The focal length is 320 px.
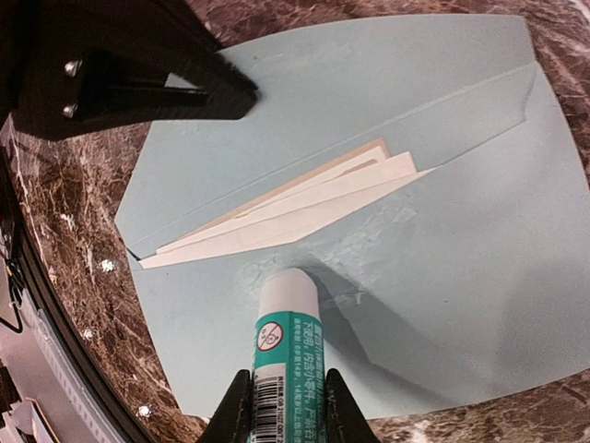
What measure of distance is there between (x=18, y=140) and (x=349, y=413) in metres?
0.437

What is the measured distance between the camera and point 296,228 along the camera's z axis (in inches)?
4.74

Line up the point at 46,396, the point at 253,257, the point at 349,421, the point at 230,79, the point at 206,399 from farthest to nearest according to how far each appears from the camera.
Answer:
the point at 46,396 → the point at 206,399 → the point at 253,257 → the point at 230,79 → the point at 349,421

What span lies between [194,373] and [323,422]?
0.363 feet

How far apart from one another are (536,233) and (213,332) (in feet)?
0.470

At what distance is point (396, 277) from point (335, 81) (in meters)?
0.072

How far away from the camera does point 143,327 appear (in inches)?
6.85

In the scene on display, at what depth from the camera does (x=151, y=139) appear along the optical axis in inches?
5.24

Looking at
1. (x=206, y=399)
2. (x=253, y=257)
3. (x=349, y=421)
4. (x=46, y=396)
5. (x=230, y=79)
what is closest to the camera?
(x=349, y=421)

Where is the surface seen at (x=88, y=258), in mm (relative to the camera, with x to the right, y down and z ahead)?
(-145, 27, 200)

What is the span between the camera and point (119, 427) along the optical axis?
0.212m

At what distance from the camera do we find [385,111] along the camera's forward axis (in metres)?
0.101

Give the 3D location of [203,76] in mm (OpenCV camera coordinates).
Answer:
(-26, -45, 88)

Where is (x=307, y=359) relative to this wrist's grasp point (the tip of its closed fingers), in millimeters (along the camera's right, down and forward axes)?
(6, -12, -8)

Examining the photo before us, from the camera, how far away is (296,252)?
0.398 ft

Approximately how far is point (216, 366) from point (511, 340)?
13.4 cm

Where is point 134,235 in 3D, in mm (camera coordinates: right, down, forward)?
(-87, 8, 167)

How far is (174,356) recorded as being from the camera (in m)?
0.162

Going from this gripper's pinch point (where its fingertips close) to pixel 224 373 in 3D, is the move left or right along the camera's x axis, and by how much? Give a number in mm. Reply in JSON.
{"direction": "left", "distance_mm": 31}

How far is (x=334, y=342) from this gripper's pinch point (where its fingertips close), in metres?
0.030

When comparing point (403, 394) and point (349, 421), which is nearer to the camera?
point (349, 421)

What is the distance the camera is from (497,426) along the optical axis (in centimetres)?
8.8

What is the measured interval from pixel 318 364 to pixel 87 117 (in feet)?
0.362

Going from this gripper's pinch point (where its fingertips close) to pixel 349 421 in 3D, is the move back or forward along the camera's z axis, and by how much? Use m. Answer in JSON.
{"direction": "back", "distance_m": 0.031}

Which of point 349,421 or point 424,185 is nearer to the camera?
point 349,421

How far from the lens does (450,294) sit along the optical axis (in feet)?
0.318

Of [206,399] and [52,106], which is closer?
[52,106]
